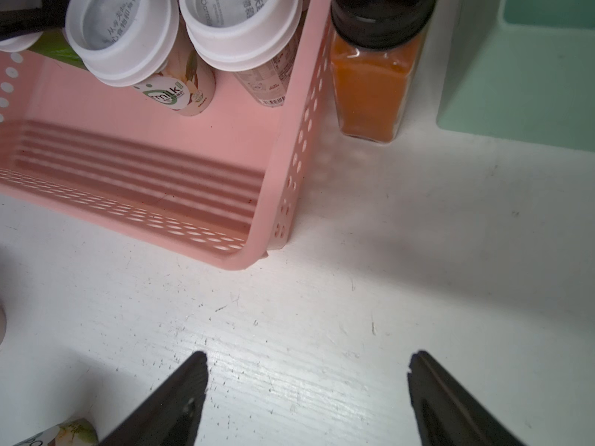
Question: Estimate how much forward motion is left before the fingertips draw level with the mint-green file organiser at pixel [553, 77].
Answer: 74 mm.

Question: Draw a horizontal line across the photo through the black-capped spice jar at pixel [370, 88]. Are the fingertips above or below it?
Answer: The fingertips appear below the black-capped spice jar at pixel [370, 88] in the photo.

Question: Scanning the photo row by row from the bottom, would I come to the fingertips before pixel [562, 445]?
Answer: No.

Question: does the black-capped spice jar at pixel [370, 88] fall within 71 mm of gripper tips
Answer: No.

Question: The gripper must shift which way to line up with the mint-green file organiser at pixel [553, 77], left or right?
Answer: For the mint-green file organiser at pixel [553, 77], it's right.

